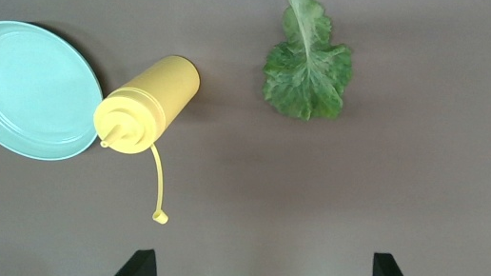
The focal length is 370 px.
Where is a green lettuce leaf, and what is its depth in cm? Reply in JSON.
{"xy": [307, 71], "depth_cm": 47.8}
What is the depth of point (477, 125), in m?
0.52
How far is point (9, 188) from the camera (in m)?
0.59
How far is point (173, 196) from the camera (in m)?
0.58
